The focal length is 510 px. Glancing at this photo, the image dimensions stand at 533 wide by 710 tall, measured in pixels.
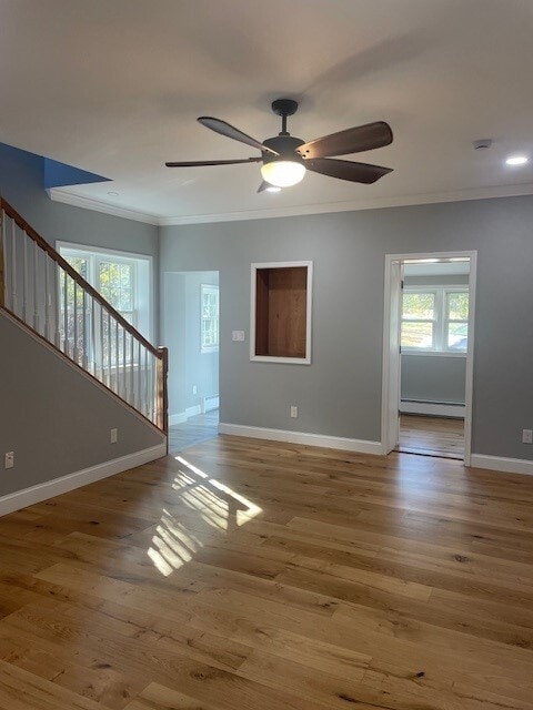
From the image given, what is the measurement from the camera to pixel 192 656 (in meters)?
2.15

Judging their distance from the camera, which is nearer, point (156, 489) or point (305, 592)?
point (305, 592)

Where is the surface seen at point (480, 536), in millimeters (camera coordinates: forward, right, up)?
(3410, 1427, -1212)

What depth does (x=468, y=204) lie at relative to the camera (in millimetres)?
4852

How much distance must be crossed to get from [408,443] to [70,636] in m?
4.48

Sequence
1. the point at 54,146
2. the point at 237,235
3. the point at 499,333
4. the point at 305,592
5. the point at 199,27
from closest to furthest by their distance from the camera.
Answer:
the point at 199,27, the point at 305,592, the point at 54,146, the point at 499,333, the point at 237,235

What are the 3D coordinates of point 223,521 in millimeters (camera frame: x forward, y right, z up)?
(3570, -299, -1168)

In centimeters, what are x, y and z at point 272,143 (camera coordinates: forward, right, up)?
(277, 3, 115)

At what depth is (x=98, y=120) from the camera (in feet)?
10.3

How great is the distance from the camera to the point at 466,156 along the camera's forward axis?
3.78 m

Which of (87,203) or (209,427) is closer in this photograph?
(87,203)

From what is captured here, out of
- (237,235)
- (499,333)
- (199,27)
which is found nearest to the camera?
(199,27)

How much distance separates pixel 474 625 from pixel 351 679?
2.49ft

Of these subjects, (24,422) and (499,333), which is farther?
(499,333)

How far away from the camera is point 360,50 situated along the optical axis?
7.52ft

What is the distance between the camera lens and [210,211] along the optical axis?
5.93 meters

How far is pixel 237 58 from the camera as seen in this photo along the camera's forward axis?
7.75 ft

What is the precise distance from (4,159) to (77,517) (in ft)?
10.7

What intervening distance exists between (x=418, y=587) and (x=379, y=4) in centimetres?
274

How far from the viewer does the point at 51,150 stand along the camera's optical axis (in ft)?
12.2

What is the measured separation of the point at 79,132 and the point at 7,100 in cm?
56

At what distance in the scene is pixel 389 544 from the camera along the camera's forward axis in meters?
3.26

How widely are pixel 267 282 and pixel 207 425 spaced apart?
2.12 metres
